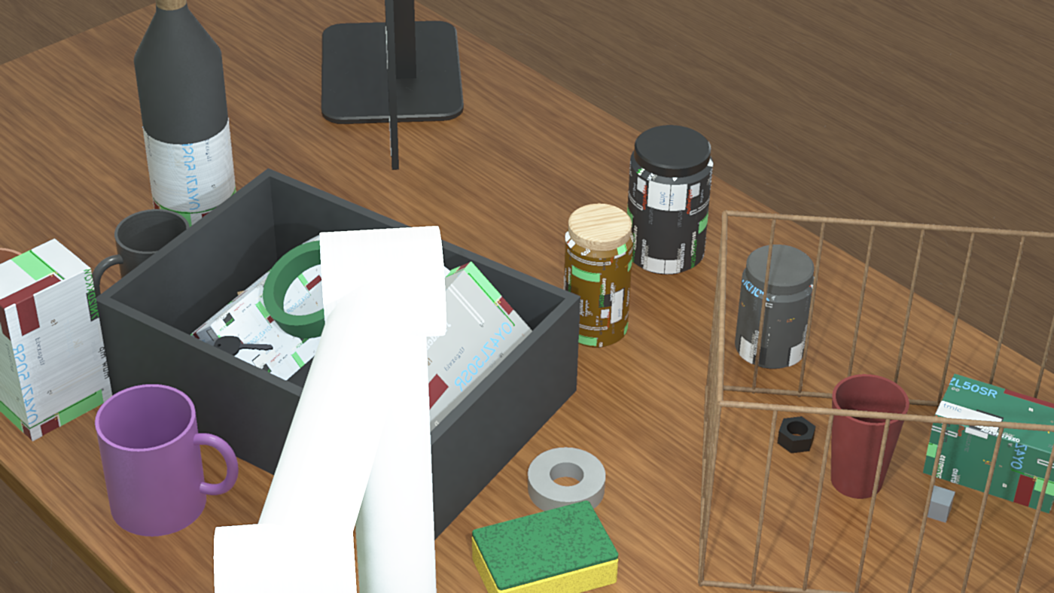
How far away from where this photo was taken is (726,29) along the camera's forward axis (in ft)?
12.503

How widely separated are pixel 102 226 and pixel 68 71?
331 millimetres

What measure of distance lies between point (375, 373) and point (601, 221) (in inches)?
26.98

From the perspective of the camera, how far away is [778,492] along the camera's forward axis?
5.741 feet

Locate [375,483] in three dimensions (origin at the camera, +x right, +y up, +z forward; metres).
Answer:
(-0.106, -0.131, 1.308)

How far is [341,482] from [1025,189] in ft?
8.186

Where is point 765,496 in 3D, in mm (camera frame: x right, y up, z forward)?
(201, -169, 1580)

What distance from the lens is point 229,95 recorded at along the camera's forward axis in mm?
2263

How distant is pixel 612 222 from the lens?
184.0 cm

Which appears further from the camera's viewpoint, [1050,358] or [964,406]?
[1050,358]

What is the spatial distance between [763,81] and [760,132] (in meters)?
0.178

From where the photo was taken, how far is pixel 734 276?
78.84 inches

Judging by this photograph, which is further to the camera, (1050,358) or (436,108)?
(1050,358)

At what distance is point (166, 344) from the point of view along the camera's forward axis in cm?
174.1

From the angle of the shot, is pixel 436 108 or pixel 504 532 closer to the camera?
pixel 504 532

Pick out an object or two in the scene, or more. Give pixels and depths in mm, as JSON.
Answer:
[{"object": "bottle", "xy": [184, 114], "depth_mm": 1886}, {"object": "monitor", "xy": [367, 71], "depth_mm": 2291}]

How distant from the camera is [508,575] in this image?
1.615 meters

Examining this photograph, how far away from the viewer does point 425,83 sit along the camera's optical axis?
2.273 m
